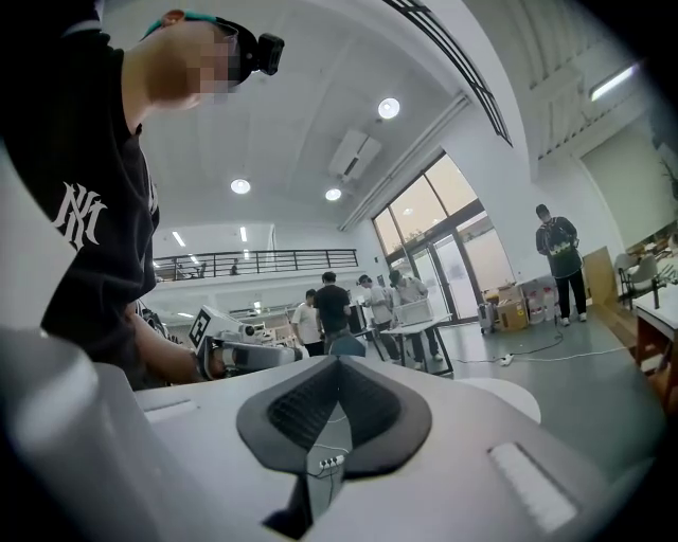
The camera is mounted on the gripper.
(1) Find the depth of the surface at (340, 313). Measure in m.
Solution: 2.057 m.
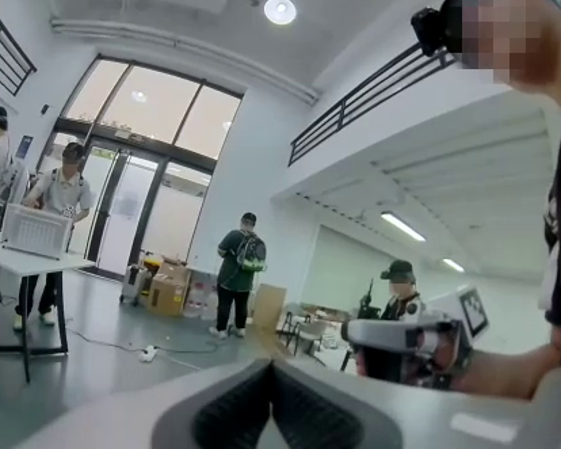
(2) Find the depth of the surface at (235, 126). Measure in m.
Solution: 3.934 m.
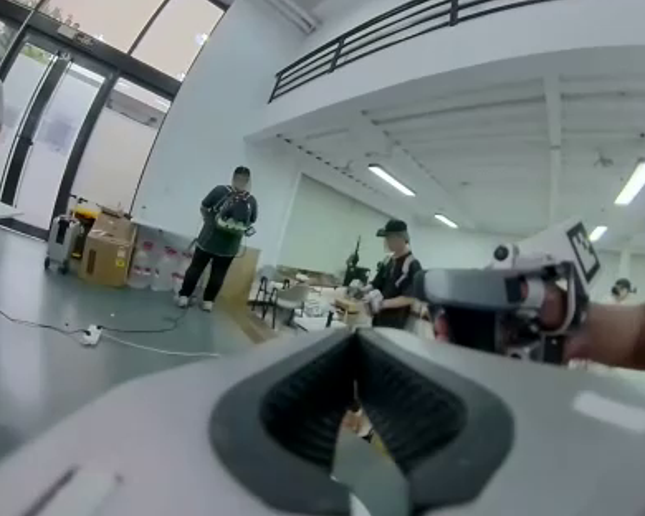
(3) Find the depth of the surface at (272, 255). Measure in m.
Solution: 4.560 m.
